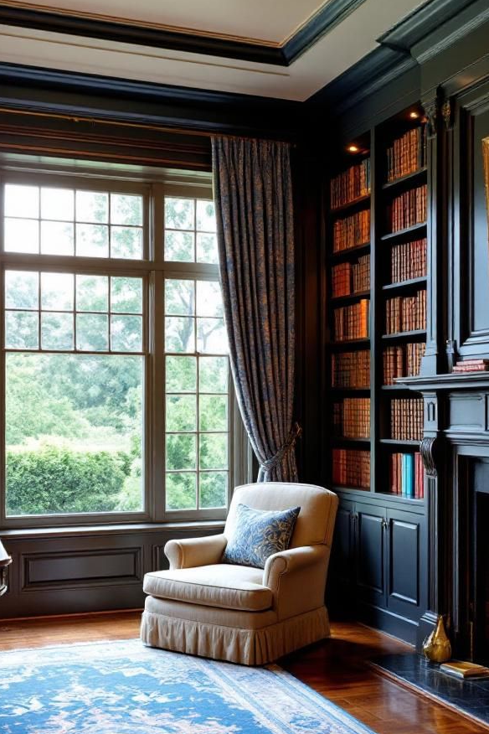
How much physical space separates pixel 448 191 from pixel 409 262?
71cm

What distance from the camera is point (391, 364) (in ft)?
18.4

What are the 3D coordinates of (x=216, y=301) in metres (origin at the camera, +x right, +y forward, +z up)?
(-0.21, 6.53, 0.48)

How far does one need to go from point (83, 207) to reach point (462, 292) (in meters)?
2.87

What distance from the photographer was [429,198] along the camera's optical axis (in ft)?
16.2

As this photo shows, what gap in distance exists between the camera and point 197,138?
6284 millimetres

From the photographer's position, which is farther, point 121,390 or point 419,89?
point 121,390

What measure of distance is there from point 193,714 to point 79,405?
270 cm

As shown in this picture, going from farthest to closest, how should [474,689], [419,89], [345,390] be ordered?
[345,390] → [419,89] → [474,689]

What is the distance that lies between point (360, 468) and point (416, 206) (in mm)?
1792

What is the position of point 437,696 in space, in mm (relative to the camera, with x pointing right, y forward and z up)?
(918, 4177, -1567)

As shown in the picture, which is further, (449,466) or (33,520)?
(33,520)

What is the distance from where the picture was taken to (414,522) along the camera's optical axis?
5185 millimetres

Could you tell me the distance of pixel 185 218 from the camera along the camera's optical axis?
648 cm

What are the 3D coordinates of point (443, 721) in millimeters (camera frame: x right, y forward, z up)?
(880, 3884, -1565)

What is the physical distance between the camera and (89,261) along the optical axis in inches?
245

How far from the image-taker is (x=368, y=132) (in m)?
5.90

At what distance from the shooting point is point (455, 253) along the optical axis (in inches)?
186

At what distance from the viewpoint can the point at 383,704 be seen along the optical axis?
4112 millimetres

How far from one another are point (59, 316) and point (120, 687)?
2718 millimetres

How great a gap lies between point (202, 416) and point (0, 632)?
2012 millimetres

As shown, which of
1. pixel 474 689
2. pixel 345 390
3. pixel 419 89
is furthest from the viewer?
pixel 345 390

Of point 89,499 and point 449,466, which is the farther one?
point 89,499
